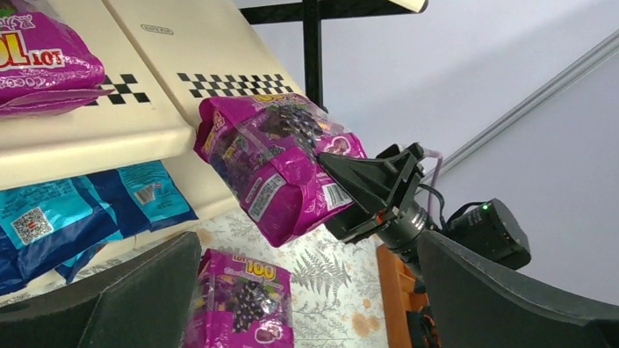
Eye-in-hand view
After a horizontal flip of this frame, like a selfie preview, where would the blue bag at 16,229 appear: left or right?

Right.

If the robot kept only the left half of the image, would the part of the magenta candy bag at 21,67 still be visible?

Yes.

